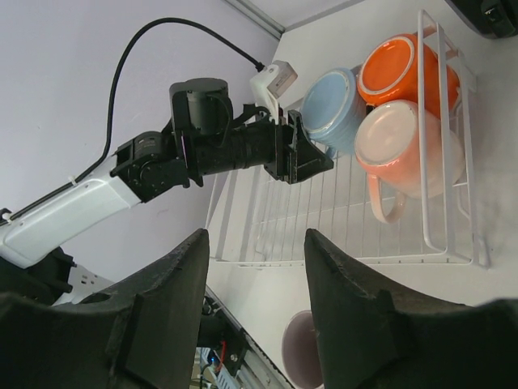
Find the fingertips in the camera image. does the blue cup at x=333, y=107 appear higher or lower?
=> higher
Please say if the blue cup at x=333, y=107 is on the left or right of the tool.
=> right
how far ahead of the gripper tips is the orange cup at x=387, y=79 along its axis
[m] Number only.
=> 0.24
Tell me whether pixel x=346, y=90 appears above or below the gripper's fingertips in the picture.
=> above
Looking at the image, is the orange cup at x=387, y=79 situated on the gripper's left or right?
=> right
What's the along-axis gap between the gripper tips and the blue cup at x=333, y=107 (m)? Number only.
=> 0.26
